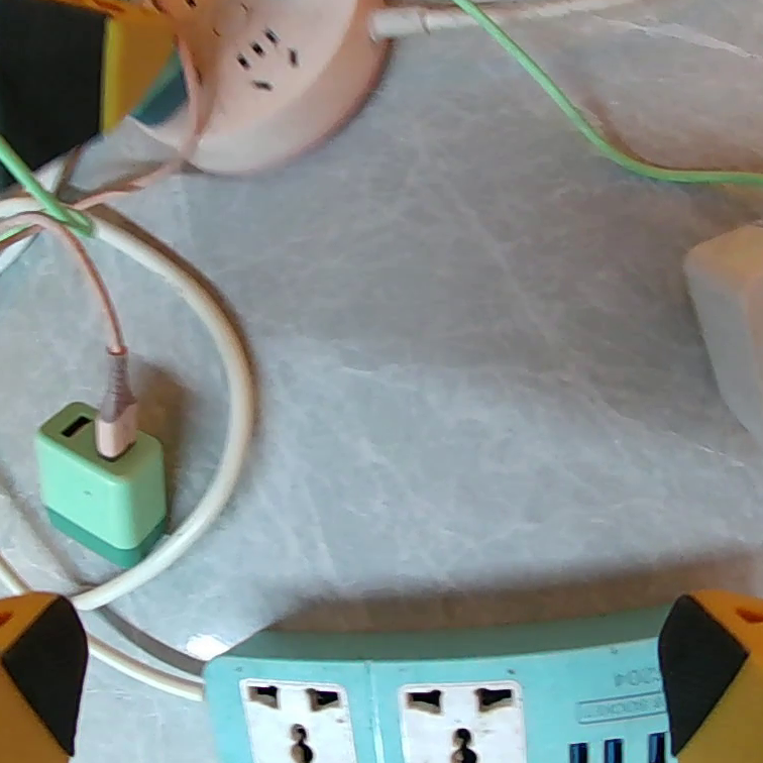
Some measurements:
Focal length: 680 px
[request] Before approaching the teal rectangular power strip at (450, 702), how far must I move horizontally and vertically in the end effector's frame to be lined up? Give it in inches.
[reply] 0.9 in right, 3.4 in down
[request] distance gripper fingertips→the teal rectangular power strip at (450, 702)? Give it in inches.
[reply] 3.7 in
